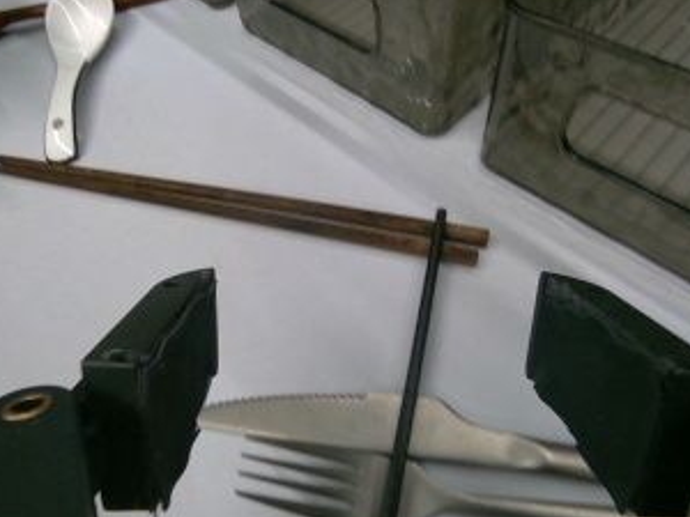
Figure out the depth difference between point (403, 194) and the closer single black chopstick at (419, 357) Answer: ~4.2 cm
Figure out the depth difference between point (681, 178) and the closer fork at (343, 495) Answer: ~5.4 cm
Figure out the depth difference between point (72, 299) and the closer steel knife at (355, 421) Answer: ~3.7 cm
Figure out the depth difference between point (5, 102) and the closer point (346, 180) Answer: ~5.4 cm
